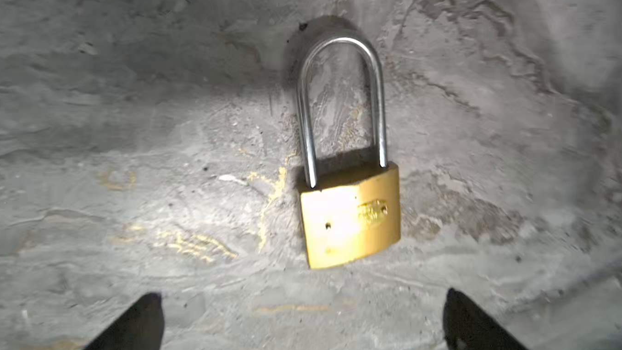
Planning a pinch grasp on the brass padlock at (351, 207): how wide is it? Answer: ~4.8 cm
Estimate the distance between the camera and the brass padlock at (351, 207). Answer: ~16.1 cm
length the brass padlock at (351, 207) please Answer: ~11.2 cm
Next, the distance between the shackle at (335, 39) and the brass padlock at (351, 207). Answer: ~8.0 cm
